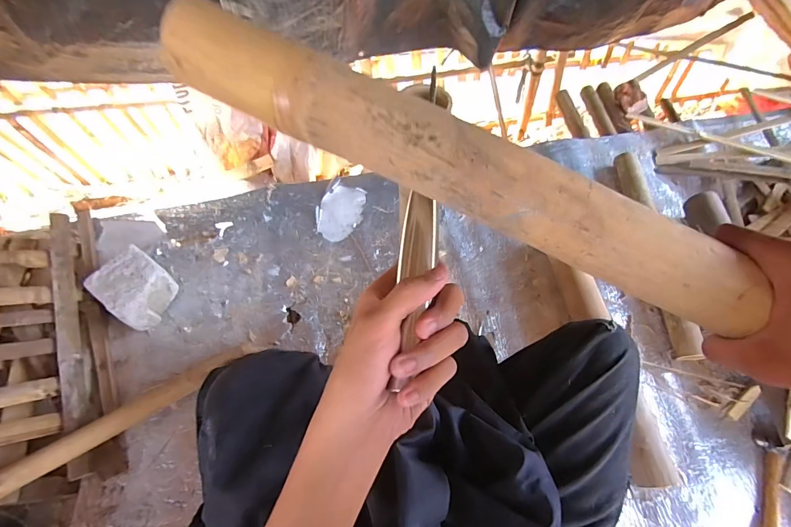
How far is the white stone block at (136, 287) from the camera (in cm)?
78.5
